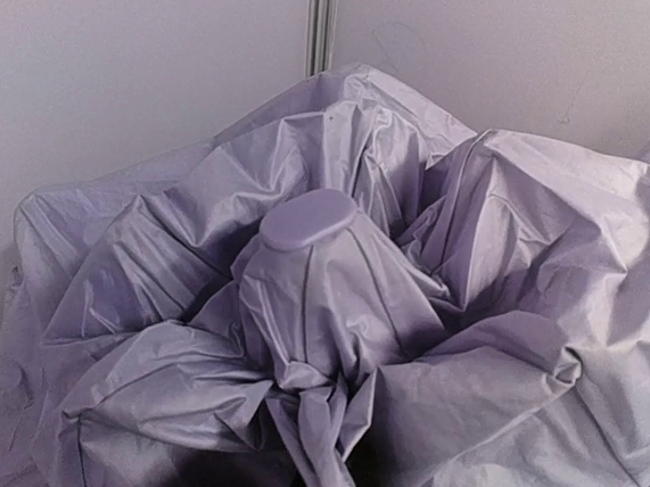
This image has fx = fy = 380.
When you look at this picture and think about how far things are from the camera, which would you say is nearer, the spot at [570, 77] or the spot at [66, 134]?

spot at [66, 134]

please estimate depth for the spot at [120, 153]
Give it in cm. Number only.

44.2

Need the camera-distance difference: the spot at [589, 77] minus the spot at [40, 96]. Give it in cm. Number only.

11.3

